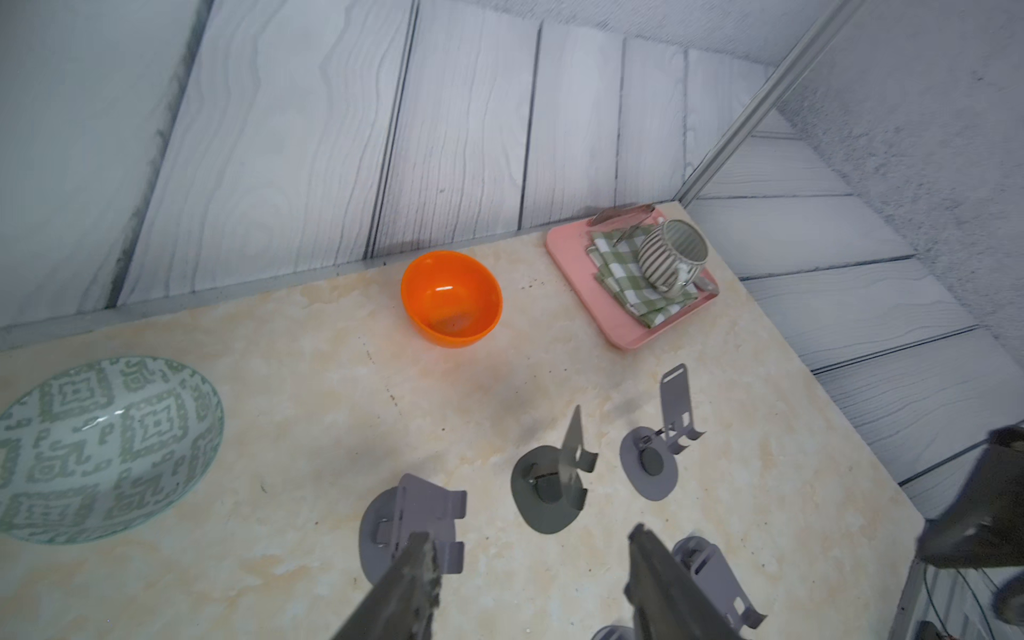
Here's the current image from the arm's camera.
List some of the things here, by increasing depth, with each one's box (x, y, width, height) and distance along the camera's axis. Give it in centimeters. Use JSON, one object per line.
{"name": "gray phone stand", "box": [671, 536, 95, 96], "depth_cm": 40.2}
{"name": "orange bowl", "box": [401, 250, 102, 98], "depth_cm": 42.5}
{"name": "gray phone stand", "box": [620, 364, 83, 137], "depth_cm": 44.7}
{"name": "striped mug", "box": [638, 219, 71, 79], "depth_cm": 53.0}
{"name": "green checkered cloth", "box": [587, 225, 111, 103], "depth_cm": 57.3}
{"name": "pink tray", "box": [546, 209, 171, 141], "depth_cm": 57.3}

